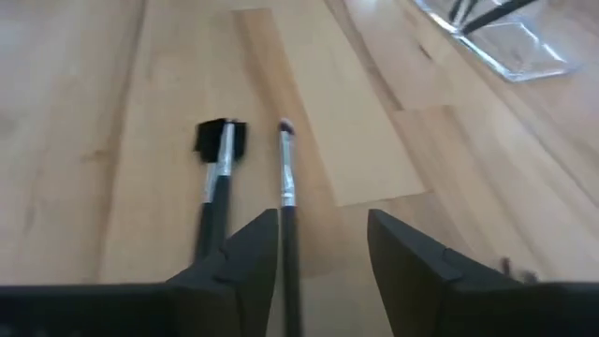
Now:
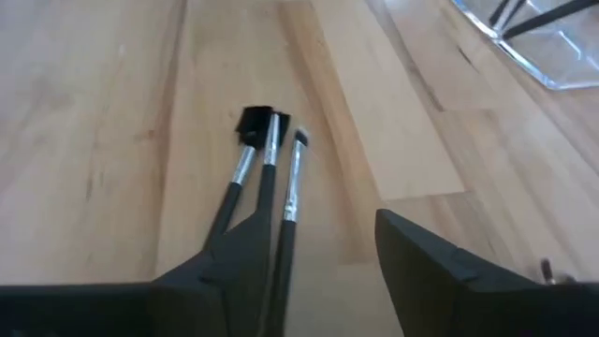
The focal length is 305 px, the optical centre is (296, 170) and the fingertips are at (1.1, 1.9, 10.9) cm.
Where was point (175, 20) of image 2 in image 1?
[130, 35]
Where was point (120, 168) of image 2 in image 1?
[65, 192]
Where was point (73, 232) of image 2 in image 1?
[10, 265]
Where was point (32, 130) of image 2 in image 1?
out of view
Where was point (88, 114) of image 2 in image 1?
[33, 138]
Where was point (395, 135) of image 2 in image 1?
[353, 138]
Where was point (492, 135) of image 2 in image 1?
[453, 131]
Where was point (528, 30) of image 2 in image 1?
[487, 23]
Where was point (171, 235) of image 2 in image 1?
[115, 261]
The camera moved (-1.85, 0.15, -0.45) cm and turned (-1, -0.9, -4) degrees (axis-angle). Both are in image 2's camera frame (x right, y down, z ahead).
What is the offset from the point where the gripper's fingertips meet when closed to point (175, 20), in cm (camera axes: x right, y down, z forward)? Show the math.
Same point in image 1: (130, 35)
Lens distortion: small
Corrected for the turn = (130, 35) rotated by (1, 0.9, 4) degrees = (145, 19)
Shift in x = 145 − 175 = -30 px
Pixels from centre = 145 − 296 = -151 px
Depth = (focal length × move right − pixels from centre × move ahead) ÷ shift = (305 × (-1.85) − (-151) × (-0.45)) ÷ (-30) = (-564.25 − 67.95) ÷ (-30) = -632.2 ÷ (-30) = 21.1 cm
Right of the camera ≈ -8.5 cm
Down from the camera ≈ -10.5 cm
From the fingertips = (right, down, depth) − fingertips = (-8.5, -10.5, 21.1) − (1.1, 1.9, 10.9) = (-9.6, -12.4, 10.2) cm
Between the fingers? no
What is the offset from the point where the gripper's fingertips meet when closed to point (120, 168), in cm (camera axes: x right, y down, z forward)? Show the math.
Same point in image 1: (65, 192)
Lens distortion: small
Corrected for the turn = (65, 192) rotated by (1, 0.9, 4) degrees = (72, 171)
Shift in x = 72 − 120 = -48 px
Pixels from centre = 72 − 296 = -224 px
Depth = (focal length × move right − pixels from centre × move ahead) ÷ shift = (305 × (-1.85) − (-224) × (-0.45)) ÷ (-48) = (-564.25 − 100.8) ÷ (-48) = -665.05 ÷ (-48) = 13.9 cm
Right of the camera = (x − centre x) × depth ÷ focal length = (120 − 296) × 13.9 ÷ 305 = -8.0 cm
Down from the camera = (y − centre y) × depth ÷ focal length = (168 − 170) × 13.9 ÷ 305 = -0.1 cm
From the fingertips = (right, down, depth) − fingertips = (-8.0, -0.1, 13.9) − (1.1, 1.9, 10.9) = (-9.1, -2.0, 3.0) cm
Between the fingers? no
